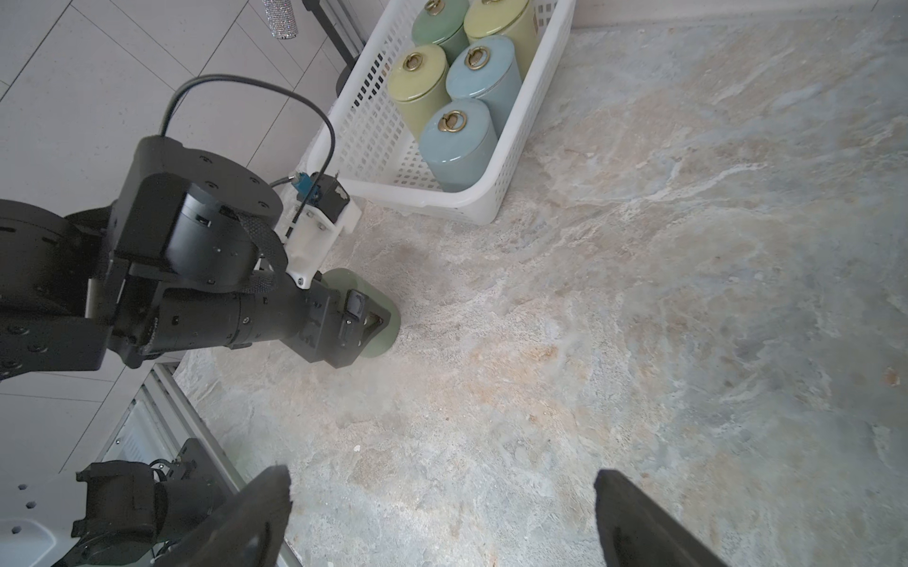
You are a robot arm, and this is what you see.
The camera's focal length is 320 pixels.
Does the blue canister at pixel column 458, row 138 sit on the left-hand side of the gripper in this picture?
A: No
B: Yes
A
How much approach distance remains between the fingertips and the blue canister at pixel column 458, row 138?
A: 63.4 centimeters
B: 30.6 centimeters
C: 44.1 centimeters
B
Teleop check: in the wrist view, should I jog up or down to line up with the blue canister at pixel column 458, row 138, and how far?
A: 7.8 centimeters down
B: 7.8 centimeters up
B
